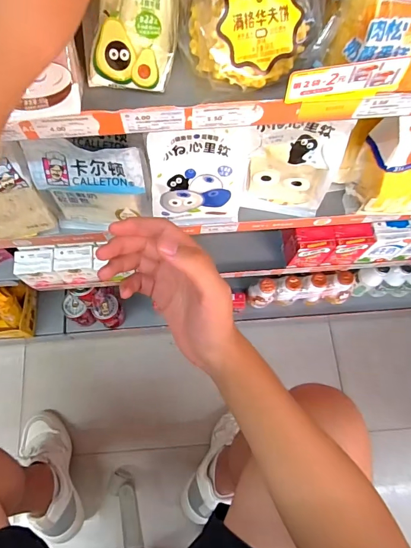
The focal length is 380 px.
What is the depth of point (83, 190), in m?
0.464
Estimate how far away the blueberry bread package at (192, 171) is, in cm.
47.2
